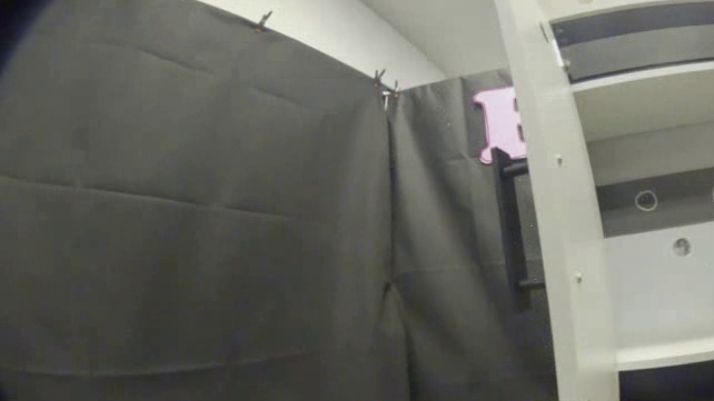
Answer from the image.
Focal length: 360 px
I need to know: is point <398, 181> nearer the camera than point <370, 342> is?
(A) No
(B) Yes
A
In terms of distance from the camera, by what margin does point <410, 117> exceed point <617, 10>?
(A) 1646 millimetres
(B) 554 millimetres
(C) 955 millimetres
C
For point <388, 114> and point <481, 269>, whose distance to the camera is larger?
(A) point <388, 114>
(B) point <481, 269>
A
